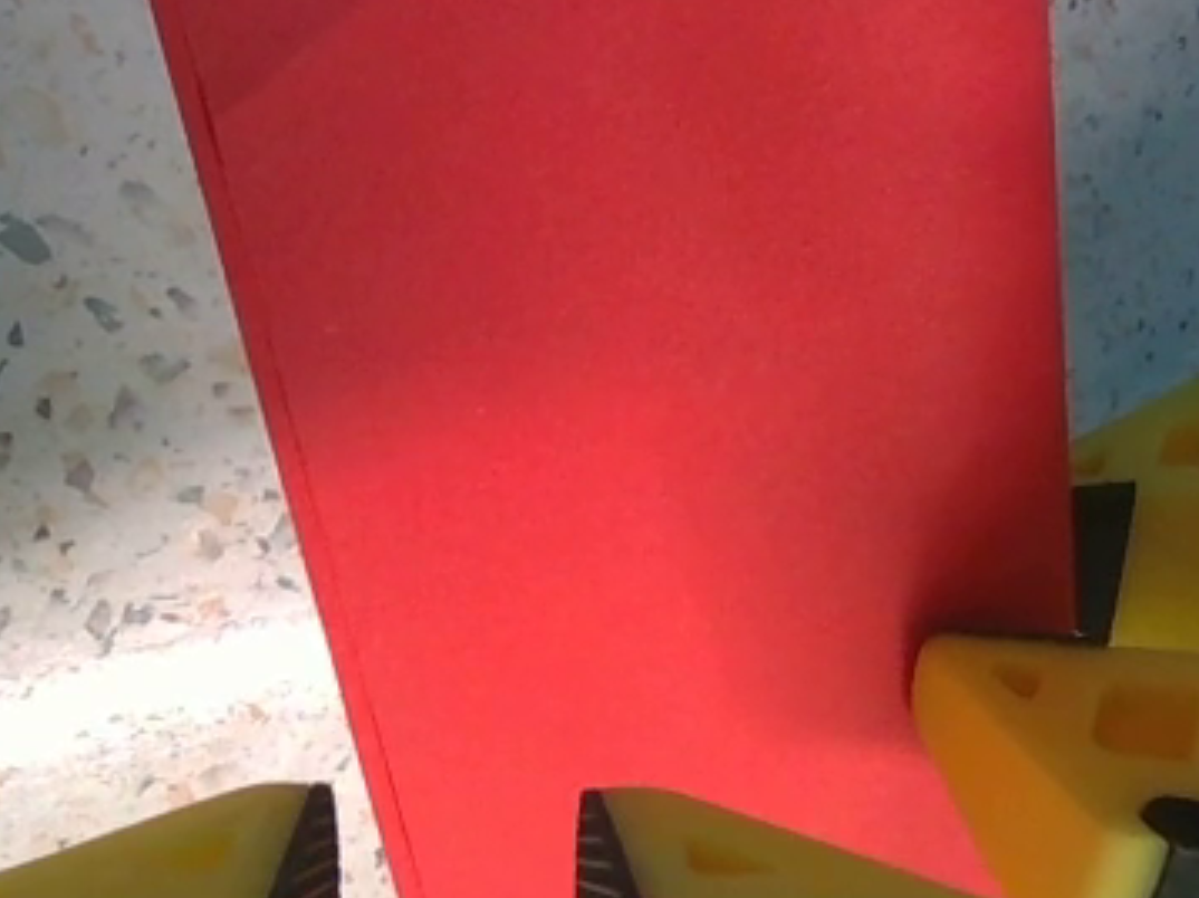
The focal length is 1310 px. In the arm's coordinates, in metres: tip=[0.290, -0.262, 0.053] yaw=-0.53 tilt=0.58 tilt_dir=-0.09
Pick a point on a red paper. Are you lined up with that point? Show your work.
Red paper: pixel (621, 139)
Where the gripper would land: (242, 633)
Gap right in the picture ≈ 0.039 m
Gap up in the picture ≈ 0.047 m
Picture right, in the arm's axes = (cos(yaw), sin(yaw)) = (cos(-0.53), sin(-0.53)) = (0.863, -0.506)
Picture up, in the arm's axes = (-sin(yaw), cos(yaw)) = (0.506, 0.863)
Move = gap right · picture right + gap up · picture up = 0.039 · (0.863, -0.506) + 0.047 · (0.506, 0.863) = (0.057, 0.021) m
Goal = tip + move = (0.290, -0.262) + (0.057, 0.021) = (0.347, -0.241) m
Distance to move = √(0.057² + 0.021²) = 0.061 m
Lined up (within 0.02 m)? 0.061 ≥ 0.02, so no
